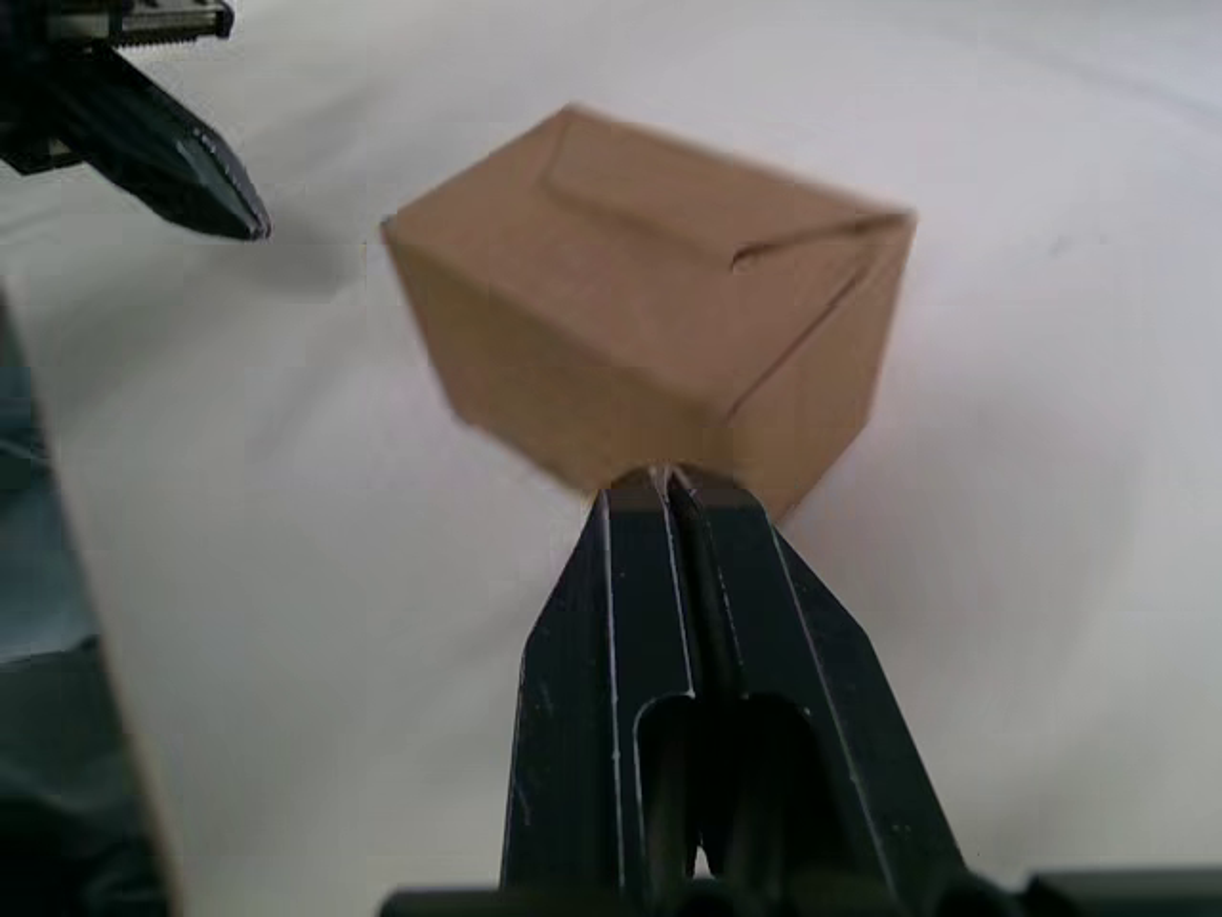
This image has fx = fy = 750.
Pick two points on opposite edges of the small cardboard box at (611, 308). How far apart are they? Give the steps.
True size: about 12.3 cm
Endpoints: (384, 236), (870, 390)
Apparent size = sqrt((870 - 384)^2 + (390 - 236)^2) = 510 px
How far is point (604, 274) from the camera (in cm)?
15.9
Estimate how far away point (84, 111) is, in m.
0.216
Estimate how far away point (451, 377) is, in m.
0.208
